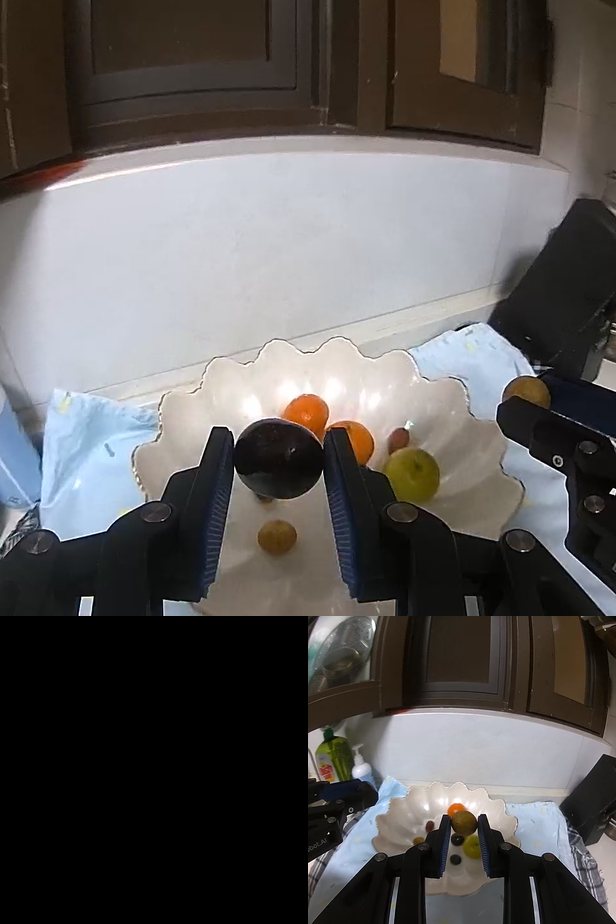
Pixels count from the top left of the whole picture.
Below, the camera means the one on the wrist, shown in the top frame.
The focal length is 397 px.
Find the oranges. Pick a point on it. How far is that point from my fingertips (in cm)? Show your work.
Where the fingertips would meet: pixel (276, 440), depth ≈ 13.1 cm
Oranges: pixel (307, 410), depth ≈ 33.9 cm
Ahead = object depth - fingertip depth = 33.9 - 13.1 = 20.8 cm
Right of the fingertips ≈ 2.6 cm
Down from the fingertips ≈ 2.9 cm
Distance = √(ahead² + right² + down²) = √(20.8² + 2.6² + 2.9²) = 21.2 cm
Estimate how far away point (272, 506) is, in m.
0.299
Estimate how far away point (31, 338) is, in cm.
28.3
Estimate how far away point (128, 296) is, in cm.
30.6
